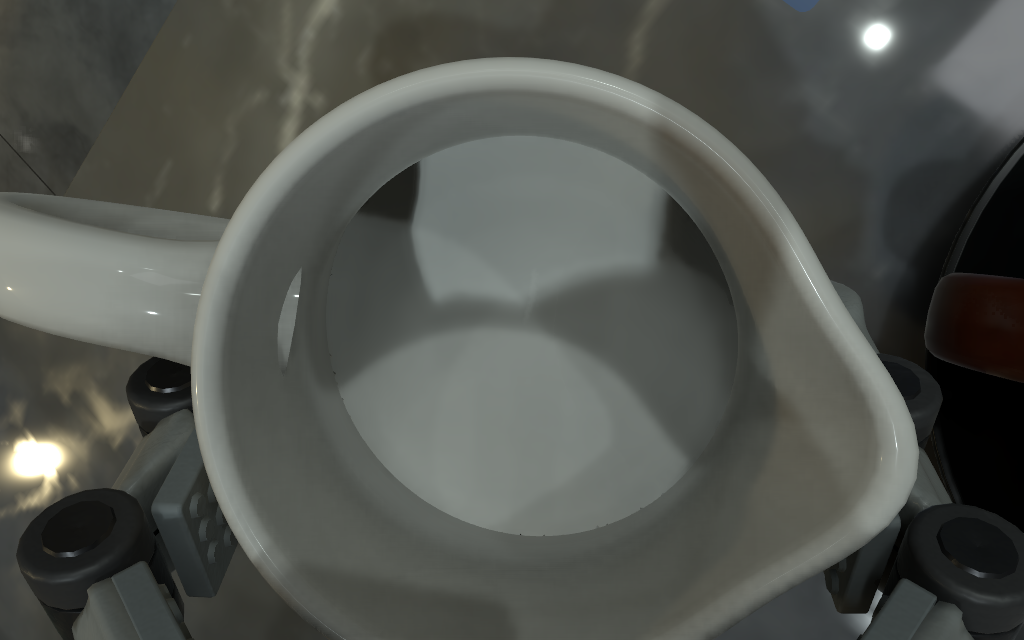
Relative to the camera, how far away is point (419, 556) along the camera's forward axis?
0.323ft

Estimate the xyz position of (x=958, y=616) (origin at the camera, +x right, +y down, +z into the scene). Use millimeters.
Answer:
(43, 29, 79)

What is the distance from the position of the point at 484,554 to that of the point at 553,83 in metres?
0.062

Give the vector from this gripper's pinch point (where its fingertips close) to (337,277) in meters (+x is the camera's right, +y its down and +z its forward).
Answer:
(-0.031, -0.010, 0.005)

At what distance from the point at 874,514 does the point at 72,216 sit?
0.111 m

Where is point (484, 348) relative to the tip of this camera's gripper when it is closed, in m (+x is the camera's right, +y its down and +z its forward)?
(-0.007, 0.002, -0.002)

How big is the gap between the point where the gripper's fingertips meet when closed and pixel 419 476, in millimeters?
29

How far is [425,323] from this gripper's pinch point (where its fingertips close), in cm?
1.7

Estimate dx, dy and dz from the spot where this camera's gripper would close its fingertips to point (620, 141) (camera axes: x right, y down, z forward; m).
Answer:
(0.008, -0.021, -0.046)

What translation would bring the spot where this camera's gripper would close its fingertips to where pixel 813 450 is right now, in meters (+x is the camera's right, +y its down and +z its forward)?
(0.029, 0.011, -0.044)

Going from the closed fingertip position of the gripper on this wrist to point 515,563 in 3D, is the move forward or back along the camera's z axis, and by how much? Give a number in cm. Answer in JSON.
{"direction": "back", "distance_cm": 2.6}

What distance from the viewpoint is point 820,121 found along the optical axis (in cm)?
20.9

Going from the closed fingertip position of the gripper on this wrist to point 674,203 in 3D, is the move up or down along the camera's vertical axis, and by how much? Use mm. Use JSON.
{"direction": "up", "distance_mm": 19}

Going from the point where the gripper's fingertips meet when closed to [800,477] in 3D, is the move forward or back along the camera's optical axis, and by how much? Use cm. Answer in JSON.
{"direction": "back", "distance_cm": 4.4}

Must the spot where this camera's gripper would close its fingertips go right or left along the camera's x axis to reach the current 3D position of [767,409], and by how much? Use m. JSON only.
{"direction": "right", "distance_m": 0.026}

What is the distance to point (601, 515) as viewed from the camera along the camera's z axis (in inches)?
4.81

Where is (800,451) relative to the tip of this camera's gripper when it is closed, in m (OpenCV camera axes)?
(0.028, 0.011, -0.043)

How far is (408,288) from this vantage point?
13.2 cm

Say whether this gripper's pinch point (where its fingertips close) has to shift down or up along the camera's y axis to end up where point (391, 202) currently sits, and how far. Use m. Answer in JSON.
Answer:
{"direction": "up", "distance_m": 0.021}

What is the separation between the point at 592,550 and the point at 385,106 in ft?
0.200
